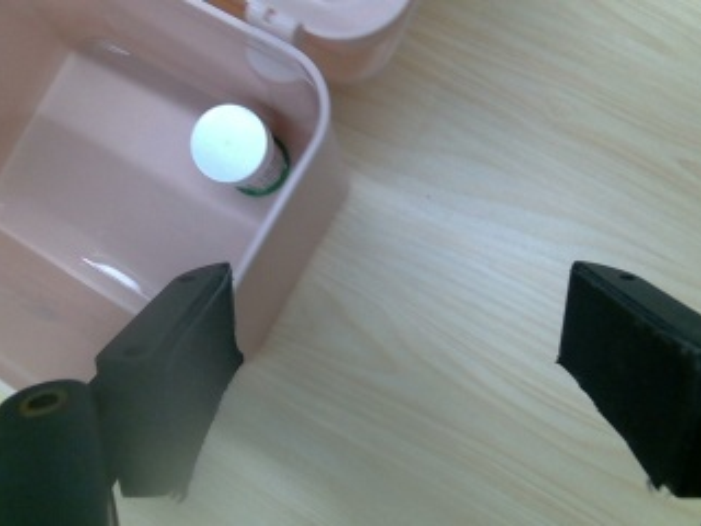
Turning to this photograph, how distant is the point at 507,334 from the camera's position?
0.28 meters

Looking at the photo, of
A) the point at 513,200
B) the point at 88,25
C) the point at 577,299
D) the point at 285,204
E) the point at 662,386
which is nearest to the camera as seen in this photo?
the point at 662,386

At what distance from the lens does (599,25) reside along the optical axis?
0.930 ft

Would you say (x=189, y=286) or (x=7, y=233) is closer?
(x=189, y=286)

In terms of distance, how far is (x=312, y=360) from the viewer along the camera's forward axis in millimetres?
290

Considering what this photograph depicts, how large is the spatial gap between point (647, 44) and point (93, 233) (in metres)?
0.36

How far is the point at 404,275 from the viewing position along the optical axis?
0.945 feet

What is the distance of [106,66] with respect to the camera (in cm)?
30.9

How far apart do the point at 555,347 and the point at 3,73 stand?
365 mm

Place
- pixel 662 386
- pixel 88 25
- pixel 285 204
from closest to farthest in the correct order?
pixel 662 386
pixel 285 204
pixel 88 25

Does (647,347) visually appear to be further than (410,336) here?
No

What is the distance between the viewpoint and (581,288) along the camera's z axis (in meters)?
0.09

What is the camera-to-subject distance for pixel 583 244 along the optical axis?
28.0cm

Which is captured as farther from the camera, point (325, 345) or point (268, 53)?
point (325, 345)

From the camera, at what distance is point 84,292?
29.7 centimetres

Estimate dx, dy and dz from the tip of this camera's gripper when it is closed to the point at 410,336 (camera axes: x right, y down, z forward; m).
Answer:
(0.026, 0.038, 0.174)

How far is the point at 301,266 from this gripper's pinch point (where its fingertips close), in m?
0.17

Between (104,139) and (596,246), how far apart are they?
31.4 centimetres

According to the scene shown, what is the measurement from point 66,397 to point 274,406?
23.6cm

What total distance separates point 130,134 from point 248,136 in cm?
11.4

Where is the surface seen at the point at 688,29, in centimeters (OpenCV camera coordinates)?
(20.1, -13.9, 27.8)

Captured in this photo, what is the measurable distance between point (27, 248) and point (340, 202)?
8.02 inches

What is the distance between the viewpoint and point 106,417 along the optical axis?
6.8 cm

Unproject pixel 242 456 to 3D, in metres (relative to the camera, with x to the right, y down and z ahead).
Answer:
(-0.066, 0.118, 0.290)

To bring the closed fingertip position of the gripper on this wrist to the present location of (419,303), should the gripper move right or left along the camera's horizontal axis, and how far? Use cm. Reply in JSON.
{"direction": "right", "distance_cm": 3.1}

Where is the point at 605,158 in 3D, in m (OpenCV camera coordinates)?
(0.152, -0.062, 0.281)

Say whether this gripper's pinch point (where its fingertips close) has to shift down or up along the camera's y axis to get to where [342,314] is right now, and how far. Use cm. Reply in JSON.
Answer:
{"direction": "down", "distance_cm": 2.5}
